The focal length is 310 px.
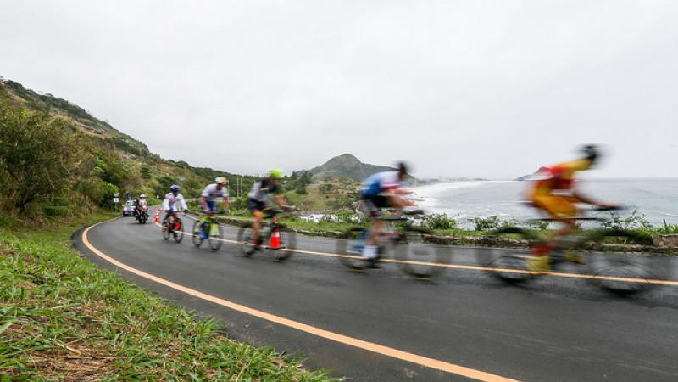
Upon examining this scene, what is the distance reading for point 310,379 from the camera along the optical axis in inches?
97.6

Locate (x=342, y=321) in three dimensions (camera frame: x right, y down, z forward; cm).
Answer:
(5, 162, 388)

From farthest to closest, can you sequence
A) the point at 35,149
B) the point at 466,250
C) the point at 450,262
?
the point at 35,149 > the point at 466,250 > the point at 450,262

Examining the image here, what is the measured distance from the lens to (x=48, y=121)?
14.0 m

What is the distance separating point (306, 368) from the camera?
2.85m

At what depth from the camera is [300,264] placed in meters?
6.93

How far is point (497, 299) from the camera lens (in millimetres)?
4383

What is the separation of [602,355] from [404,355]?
1825 millimetres

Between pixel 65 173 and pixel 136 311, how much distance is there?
14718 millimetres

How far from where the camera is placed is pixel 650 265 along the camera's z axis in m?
5.55

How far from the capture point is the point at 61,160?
13.7 meters

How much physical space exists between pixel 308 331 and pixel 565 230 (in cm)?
405

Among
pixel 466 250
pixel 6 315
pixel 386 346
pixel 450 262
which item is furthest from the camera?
pixel 466 250

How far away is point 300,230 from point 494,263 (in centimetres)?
834

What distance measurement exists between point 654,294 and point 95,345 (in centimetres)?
648

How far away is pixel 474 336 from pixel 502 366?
0.57 meters

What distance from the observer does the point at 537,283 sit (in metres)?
4.93

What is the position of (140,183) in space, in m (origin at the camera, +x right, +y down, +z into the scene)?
(-34.35, -1.25, 53.72)

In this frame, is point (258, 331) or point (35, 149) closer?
point (258, 331)

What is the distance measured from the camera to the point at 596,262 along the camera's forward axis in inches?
217

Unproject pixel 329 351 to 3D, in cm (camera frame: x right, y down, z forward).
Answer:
(-10, 163, 315)

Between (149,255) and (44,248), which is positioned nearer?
(44,248)

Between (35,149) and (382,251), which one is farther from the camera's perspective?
(35,149)
